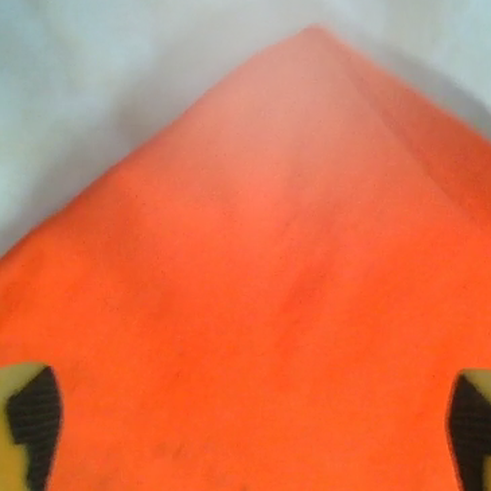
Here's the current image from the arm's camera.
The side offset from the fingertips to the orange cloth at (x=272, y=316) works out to 0.6cm right.
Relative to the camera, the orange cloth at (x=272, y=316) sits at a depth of 16.9cm.
